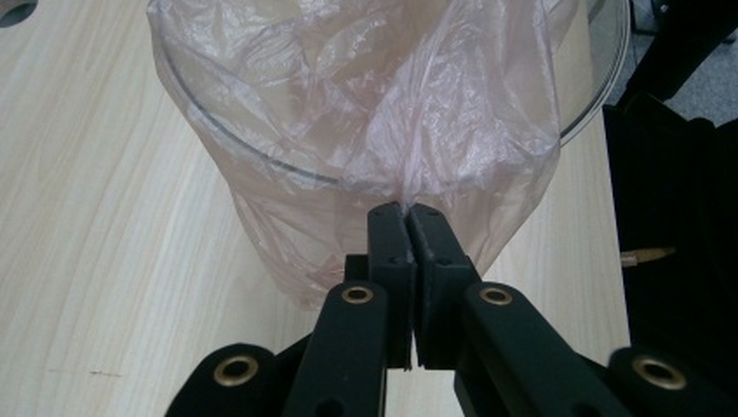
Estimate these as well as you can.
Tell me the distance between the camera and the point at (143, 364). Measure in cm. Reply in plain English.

About 23.5 centimeters from the camera.

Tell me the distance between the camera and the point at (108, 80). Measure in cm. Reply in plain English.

About 30.9 centimeters from the camera.

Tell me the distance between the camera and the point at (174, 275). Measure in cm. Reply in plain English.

About 25.4 centimeters from the camera.

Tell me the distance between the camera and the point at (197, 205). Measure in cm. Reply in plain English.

About 27.2 centimeters from the camera.

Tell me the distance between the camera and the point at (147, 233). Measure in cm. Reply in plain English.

About 26.5 centimeters from the camera.

